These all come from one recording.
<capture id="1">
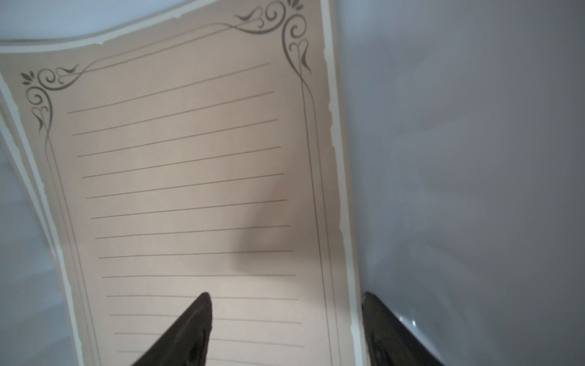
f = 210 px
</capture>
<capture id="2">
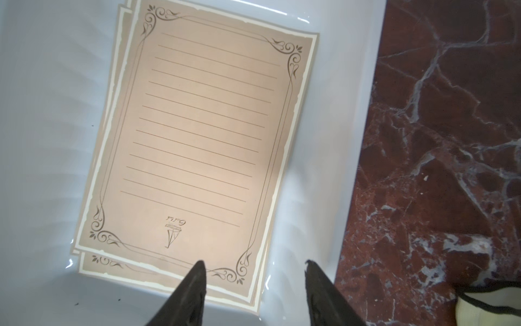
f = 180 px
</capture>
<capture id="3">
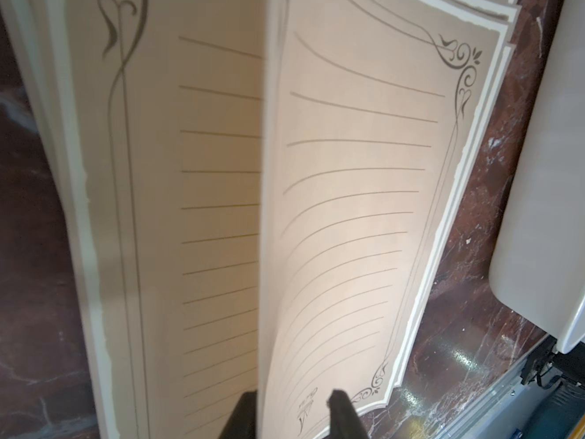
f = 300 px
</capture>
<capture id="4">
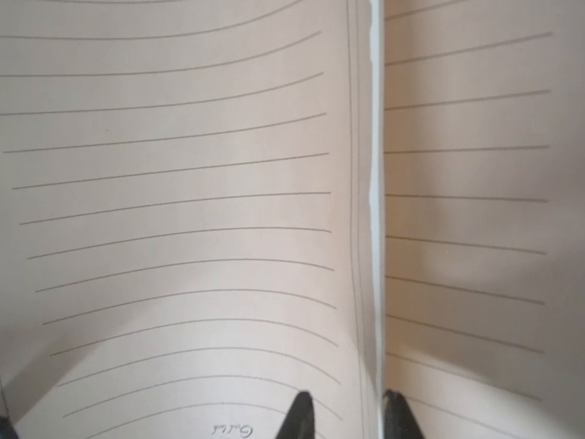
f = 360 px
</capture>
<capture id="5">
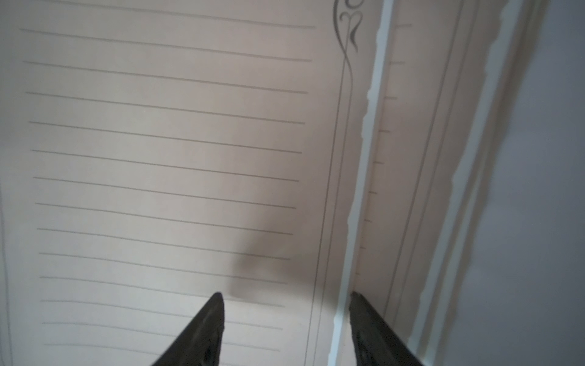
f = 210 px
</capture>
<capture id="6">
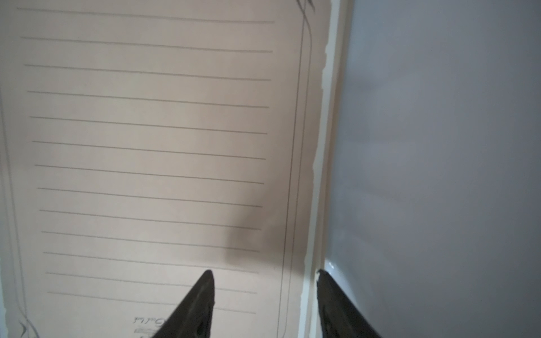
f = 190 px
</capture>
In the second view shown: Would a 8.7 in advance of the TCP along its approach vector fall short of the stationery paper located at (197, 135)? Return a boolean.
false

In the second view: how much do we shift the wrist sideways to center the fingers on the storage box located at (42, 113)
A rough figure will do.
7 in left

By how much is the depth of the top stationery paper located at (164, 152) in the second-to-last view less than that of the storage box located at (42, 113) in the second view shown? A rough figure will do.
2 in

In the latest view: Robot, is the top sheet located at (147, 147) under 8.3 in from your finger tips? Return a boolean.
true

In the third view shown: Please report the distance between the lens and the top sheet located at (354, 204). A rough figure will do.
6 in

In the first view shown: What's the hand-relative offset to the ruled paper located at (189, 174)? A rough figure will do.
2 in left / 2 in up / 1 in forward

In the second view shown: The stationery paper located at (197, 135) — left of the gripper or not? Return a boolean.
true

